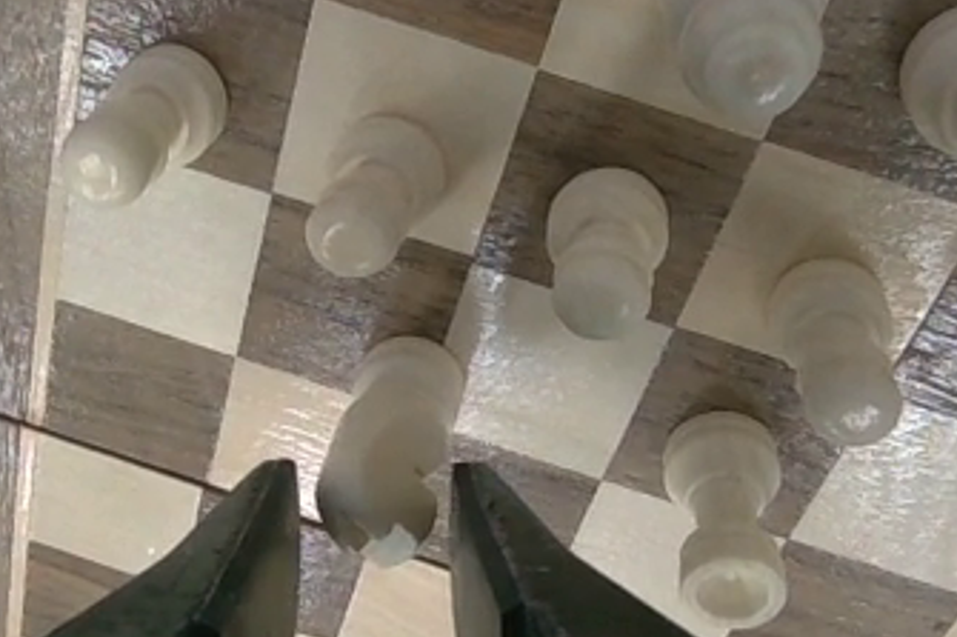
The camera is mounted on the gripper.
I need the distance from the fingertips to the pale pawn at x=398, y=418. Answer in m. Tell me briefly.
Roughly 0.01 metres.
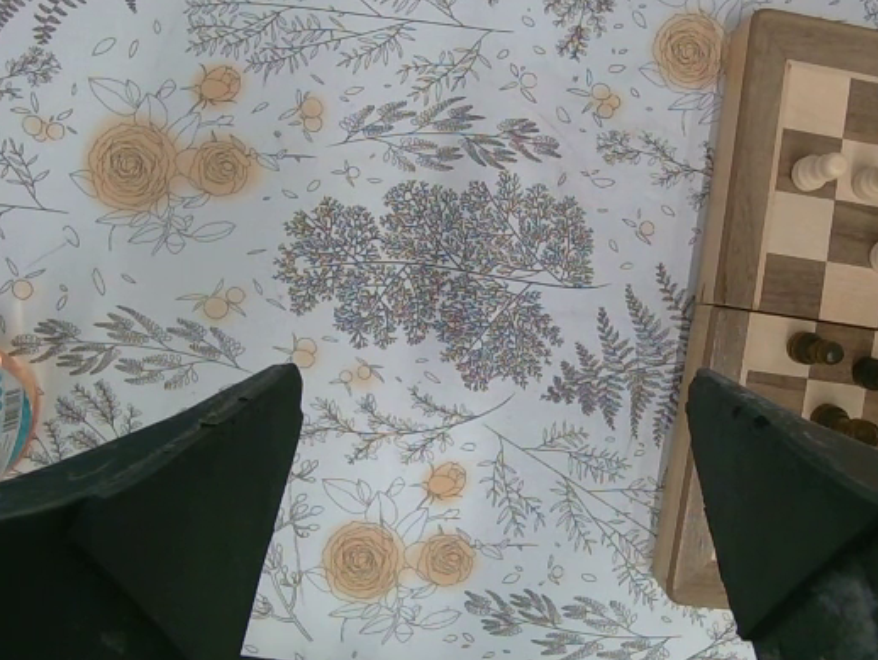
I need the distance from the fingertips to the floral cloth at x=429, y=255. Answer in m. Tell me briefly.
Roughly 0.18 metres.
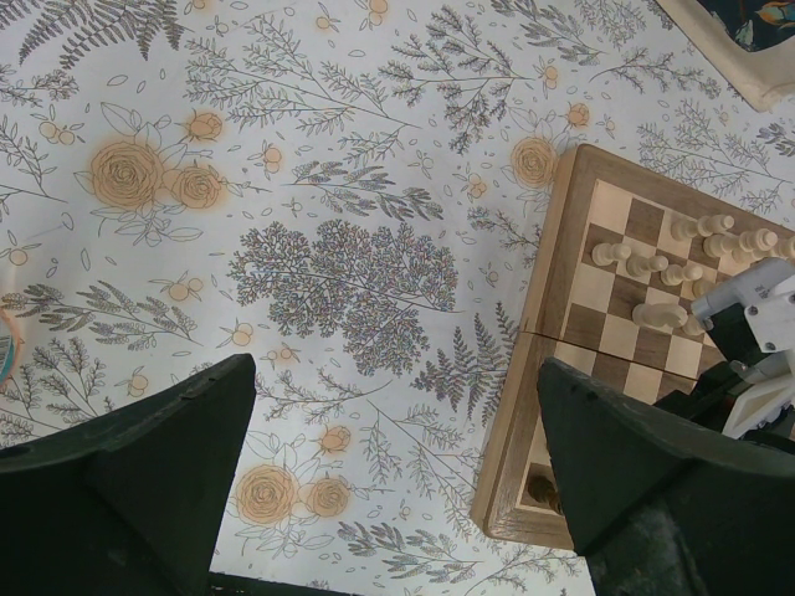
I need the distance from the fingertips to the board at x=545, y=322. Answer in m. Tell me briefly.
Roughly 0.22 metres.
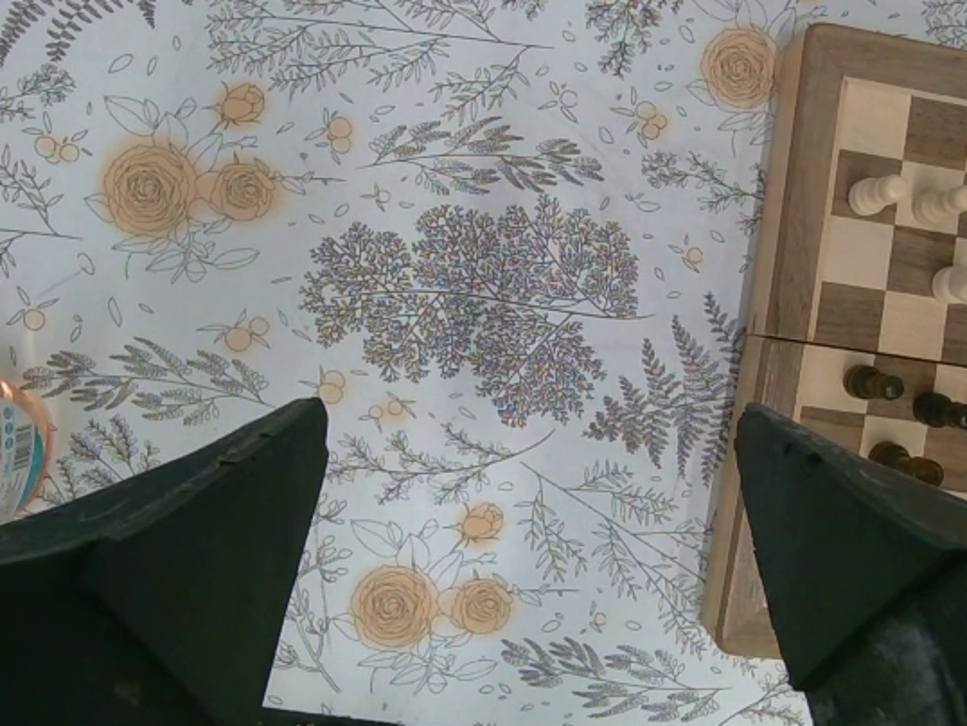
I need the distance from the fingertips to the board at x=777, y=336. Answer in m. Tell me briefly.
Roughly 0.20 metres.
